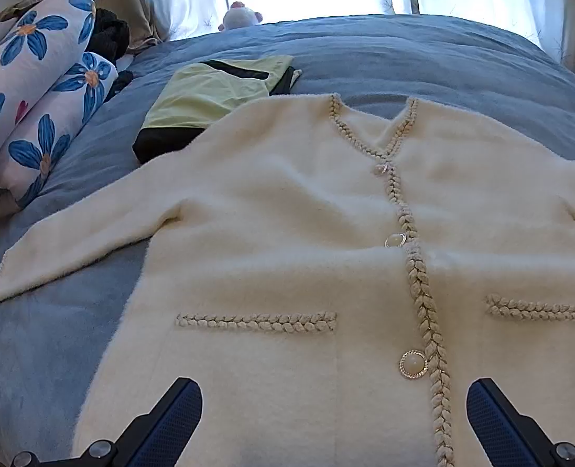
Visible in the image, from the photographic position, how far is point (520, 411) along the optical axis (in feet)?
0.516

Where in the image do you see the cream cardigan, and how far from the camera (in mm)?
(334,271), 262 mm

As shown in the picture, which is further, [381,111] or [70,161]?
[70,161]

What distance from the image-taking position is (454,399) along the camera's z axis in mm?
180

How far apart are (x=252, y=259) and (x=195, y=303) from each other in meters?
0.068

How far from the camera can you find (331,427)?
18.3 centimetres

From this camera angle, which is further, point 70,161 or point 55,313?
point 70,161

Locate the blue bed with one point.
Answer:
[438,56]

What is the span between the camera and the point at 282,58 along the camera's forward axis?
61.9cm

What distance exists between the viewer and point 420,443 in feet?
0.518

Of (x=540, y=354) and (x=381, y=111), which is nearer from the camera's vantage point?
(x=540, y=354)

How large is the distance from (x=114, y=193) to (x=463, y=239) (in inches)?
19.11

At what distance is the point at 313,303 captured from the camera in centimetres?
25.5

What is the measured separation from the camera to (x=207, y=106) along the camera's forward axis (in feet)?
1.772

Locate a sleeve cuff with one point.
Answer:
(3, 282)

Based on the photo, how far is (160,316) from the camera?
0.944 feet

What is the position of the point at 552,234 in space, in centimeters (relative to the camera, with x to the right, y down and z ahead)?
(28.8, -1.3, 27.0)

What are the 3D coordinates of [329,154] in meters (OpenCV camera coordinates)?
(0.053, -0.106, 0.420)

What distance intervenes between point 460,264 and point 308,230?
0.149m

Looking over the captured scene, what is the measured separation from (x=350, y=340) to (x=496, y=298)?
0.409 ft
